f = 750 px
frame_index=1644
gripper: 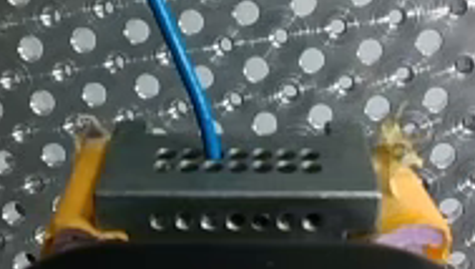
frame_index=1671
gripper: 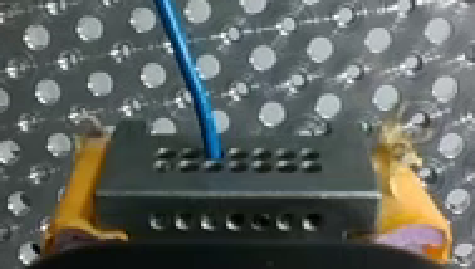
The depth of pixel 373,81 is 0.262 m.
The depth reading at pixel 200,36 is 0.266 m.
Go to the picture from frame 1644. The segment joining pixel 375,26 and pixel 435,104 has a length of 0.034 m.
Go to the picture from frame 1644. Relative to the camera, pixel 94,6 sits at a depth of 0.269 m.
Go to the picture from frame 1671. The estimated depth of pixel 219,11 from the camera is 0.263 m.
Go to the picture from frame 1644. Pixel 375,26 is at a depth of 0.259 m.
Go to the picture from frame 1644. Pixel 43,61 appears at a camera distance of 0.275 m.
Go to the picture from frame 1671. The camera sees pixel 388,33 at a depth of 0.258 m.
